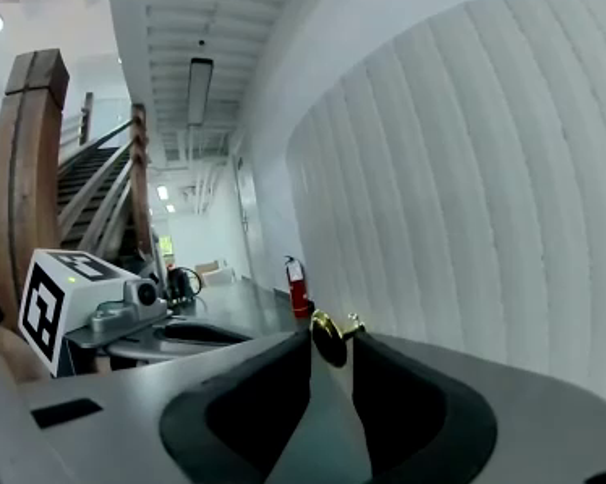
1. Estimate the camera's range to the spot at pixel (294, 107). Roughly is fine.
179 cm
2. From where this photo was taken, how far away is the spot at pixel (289, 89)? Roughly is fine.
183 cm
3. What's the distance to the spot at pixel (292, 316) from the camera position? Roughly is fine.
211 cm
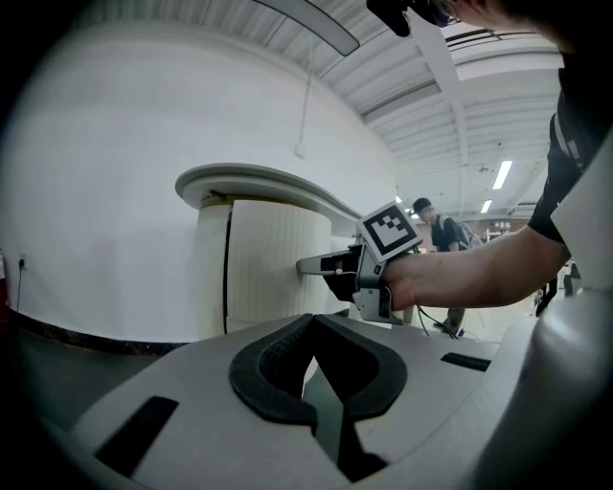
4. Estimate the camera's range to the spot at pixel (280, 130). Roughly is fine.
91 cm
5. From where this photo was taken, how far away is the spot at pixel (254, 123)? Roughly is fine.
79 cm
6. What's the distance to the spot at pixel (281, 183) from the camera position? Roughly is fine.
28 cm
